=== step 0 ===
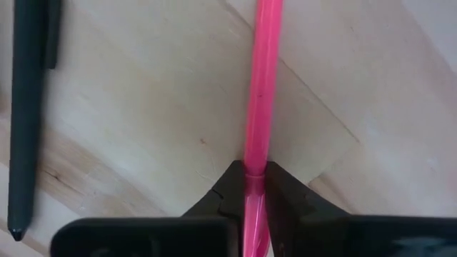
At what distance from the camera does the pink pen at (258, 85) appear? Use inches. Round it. About 4 in from the camera.
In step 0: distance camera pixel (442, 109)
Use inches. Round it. Looks like 4 in.
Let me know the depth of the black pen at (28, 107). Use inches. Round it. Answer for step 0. Depth: 4 in.
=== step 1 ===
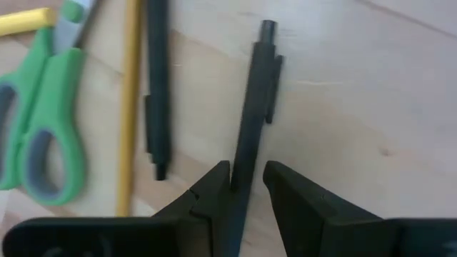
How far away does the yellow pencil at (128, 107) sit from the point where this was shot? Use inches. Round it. 5 in, roughly.
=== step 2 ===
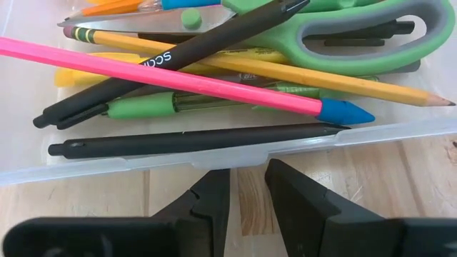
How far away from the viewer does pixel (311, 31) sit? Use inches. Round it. Depth: 4 in.
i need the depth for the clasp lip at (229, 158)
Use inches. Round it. 4 in, roughly.
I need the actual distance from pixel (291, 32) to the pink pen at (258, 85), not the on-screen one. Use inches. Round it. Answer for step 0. Just about 1 in.
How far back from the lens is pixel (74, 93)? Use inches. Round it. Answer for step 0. 4 in or so.
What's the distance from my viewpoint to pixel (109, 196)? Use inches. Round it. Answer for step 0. 5 in.
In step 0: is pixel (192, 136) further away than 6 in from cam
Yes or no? No
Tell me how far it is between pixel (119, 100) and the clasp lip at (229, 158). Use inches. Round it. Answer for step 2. Around 2 in, point to point.
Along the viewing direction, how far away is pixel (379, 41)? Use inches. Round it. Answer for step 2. Its depth is about 4 in.
